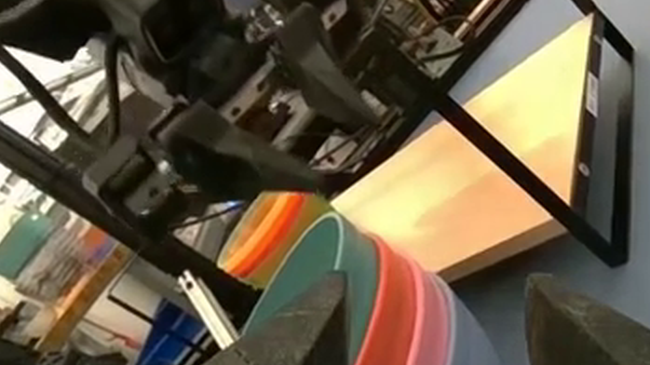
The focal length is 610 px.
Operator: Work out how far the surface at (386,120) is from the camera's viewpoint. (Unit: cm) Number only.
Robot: 78.3
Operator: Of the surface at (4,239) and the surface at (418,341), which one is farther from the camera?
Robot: surface at (4,239)
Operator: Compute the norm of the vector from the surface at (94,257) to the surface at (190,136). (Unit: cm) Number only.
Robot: 281.6
